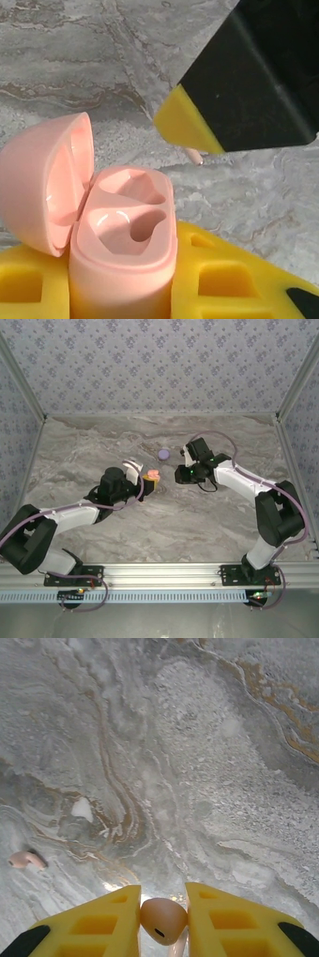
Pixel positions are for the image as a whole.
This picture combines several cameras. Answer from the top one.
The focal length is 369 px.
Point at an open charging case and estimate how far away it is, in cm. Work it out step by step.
Position in the image: (123, 246)
Edges: (35, 126), (164, 317)
Size in the image = sqrt((164 - 35)^2 + (317 - 126)^2) = 230 px
True size ≈ 4.0 cm
Depth = focal length * true size / size in the image = 369 * 4.0 / 230 = 6.4 cm
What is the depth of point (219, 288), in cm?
6.6
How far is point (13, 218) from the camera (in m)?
0.062
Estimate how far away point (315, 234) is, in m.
0.290
